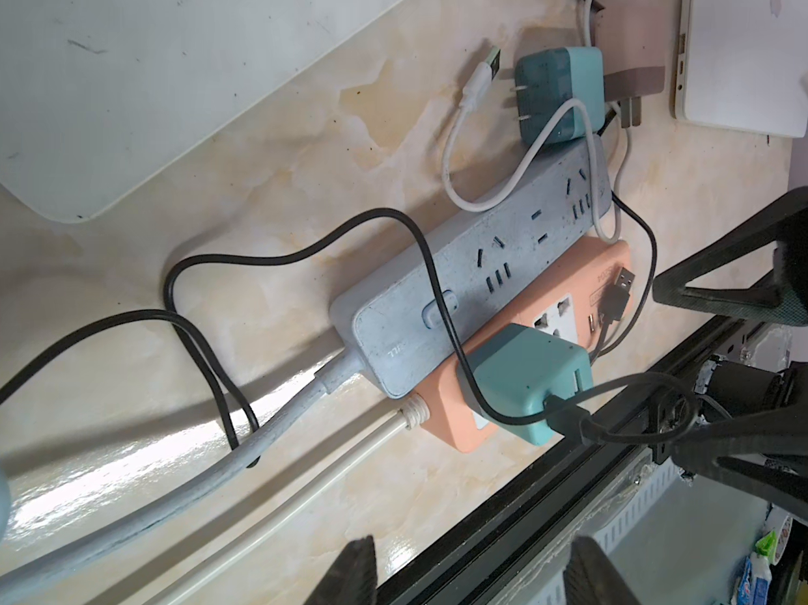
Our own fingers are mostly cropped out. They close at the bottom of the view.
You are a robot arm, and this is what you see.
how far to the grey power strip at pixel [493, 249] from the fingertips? Approx. 13.9 cm.
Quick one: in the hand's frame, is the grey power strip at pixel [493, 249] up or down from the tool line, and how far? 2.4 cm up.
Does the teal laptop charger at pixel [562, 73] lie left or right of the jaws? Right.
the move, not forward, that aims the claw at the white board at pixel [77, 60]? 10.2 cm to the left, then 9.4 cm up.
